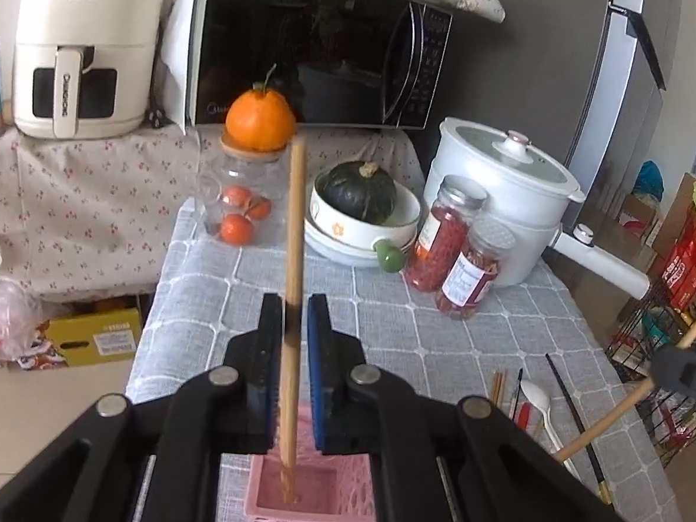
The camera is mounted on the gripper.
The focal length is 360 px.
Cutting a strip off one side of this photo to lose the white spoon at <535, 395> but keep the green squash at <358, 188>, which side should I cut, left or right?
Right
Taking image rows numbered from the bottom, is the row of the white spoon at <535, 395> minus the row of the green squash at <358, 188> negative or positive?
Negative
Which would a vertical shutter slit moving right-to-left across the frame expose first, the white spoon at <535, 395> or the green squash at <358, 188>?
The white spoon
